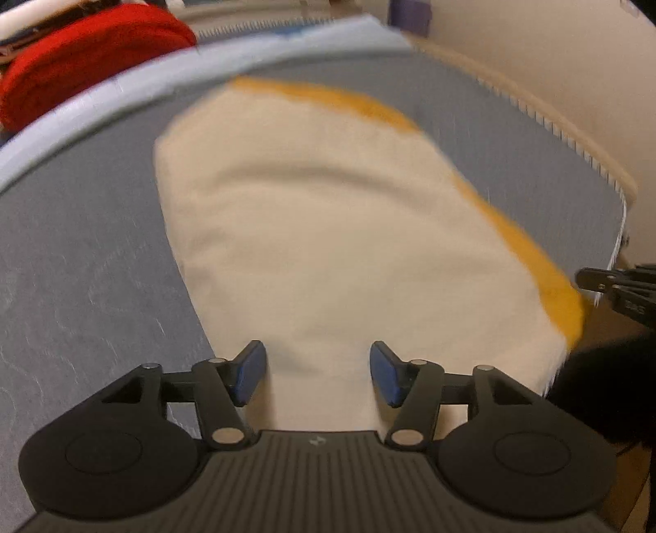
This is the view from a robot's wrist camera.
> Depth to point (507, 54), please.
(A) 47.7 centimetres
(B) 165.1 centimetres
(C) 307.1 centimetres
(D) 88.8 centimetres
D
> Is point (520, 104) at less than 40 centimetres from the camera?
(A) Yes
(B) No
B
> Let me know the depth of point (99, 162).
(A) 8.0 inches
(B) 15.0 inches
B
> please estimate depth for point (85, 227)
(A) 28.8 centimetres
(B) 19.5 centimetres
A
